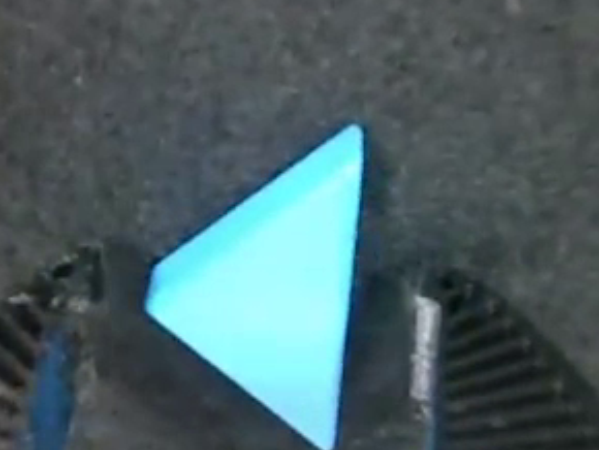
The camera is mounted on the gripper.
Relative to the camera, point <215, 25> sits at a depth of 96 millimeters.
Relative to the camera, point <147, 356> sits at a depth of 126 millimeters.
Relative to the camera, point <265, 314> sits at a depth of 111 millimeters.
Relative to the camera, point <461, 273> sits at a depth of 113 millimeters.
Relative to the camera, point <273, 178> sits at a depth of 108 millimeters.
